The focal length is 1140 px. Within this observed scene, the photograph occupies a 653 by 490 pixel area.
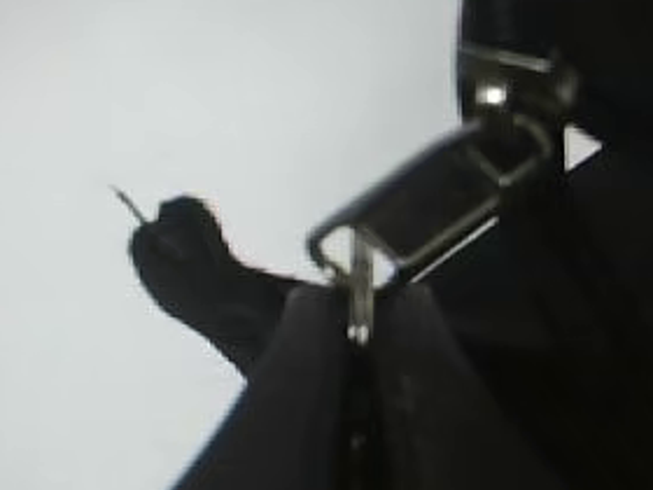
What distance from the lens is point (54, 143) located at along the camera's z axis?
14.18 inches

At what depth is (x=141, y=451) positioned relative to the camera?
33.4cm

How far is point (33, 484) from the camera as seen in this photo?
34.3 centimetres

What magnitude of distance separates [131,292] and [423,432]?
0.860 ft

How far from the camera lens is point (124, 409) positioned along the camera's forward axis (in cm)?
33.8

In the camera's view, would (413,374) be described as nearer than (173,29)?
Yes

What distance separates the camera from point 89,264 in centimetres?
35.0

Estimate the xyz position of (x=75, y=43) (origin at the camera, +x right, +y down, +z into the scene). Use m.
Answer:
(-0.080, -0.064, 0.364)

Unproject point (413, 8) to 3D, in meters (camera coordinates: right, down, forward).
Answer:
(0.026, -0.070, 0.331)

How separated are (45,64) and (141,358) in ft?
0.331

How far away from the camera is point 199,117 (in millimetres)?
347

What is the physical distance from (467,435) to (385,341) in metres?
0.017

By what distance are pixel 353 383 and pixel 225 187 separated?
242mm

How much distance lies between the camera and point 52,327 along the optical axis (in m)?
0.350

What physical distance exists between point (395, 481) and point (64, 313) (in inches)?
10.87

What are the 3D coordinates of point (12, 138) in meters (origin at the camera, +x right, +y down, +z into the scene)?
(-0.099, -0.034, 0.365)

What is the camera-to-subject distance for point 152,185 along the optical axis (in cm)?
34.8

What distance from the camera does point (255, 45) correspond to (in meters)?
0.345

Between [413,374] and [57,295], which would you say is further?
[57,295]
